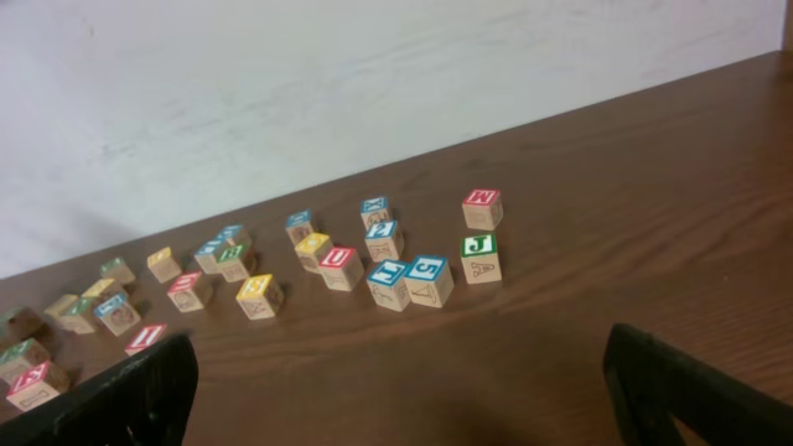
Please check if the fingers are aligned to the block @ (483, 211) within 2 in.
no
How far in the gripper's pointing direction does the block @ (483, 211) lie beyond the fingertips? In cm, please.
about 29.6 cm
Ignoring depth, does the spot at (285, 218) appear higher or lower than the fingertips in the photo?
higher
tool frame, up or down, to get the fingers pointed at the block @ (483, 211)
down
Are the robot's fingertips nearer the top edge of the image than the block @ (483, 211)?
no
